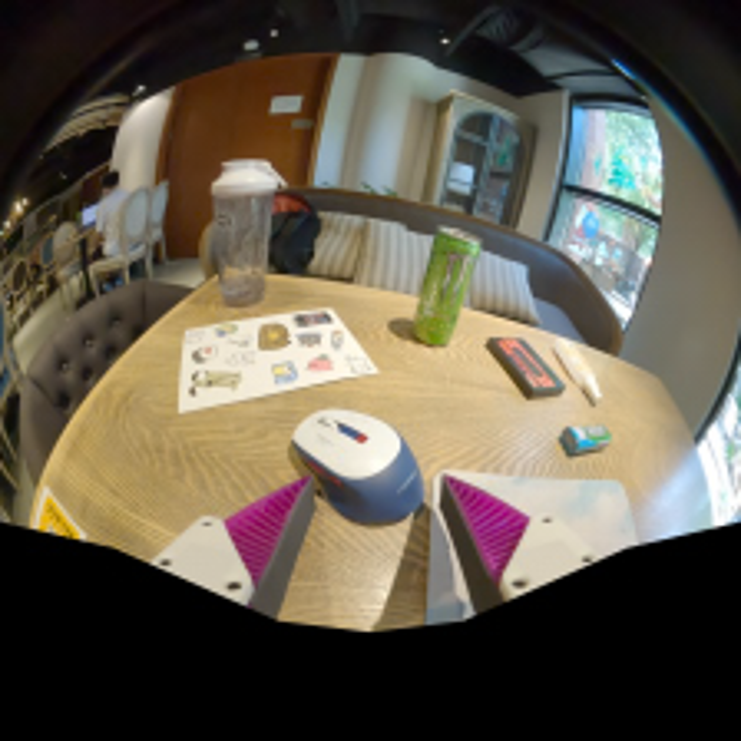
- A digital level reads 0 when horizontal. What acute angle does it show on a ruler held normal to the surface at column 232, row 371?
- 90 degrees
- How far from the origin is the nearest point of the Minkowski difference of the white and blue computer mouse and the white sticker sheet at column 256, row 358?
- 62 millimeters
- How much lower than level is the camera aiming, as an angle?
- 39 degrees
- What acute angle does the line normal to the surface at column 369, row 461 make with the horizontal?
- 86 degrees
